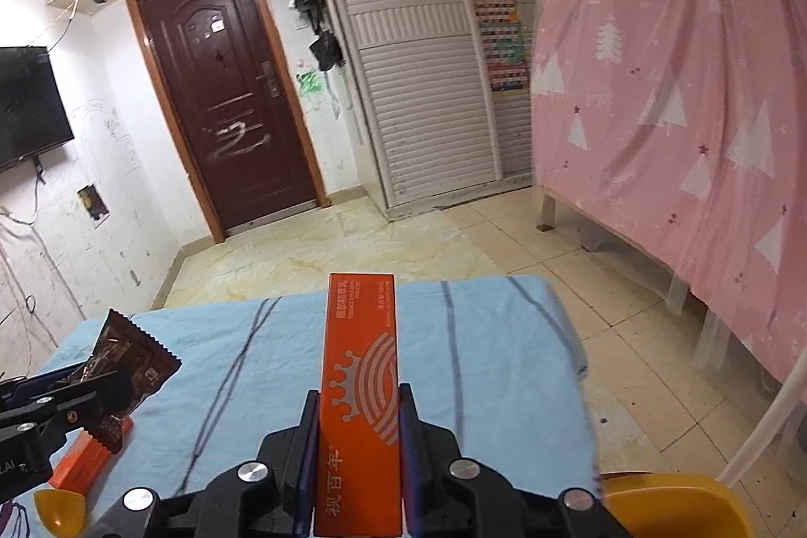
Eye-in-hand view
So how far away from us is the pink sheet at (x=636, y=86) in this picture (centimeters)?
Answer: 86.4 cm
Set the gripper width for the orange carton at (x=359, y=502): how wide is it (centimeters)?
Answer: 2.3 cm
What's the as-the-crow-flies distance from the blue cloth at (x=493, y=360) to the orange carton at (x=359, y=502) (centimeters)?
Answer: 16.6 cm
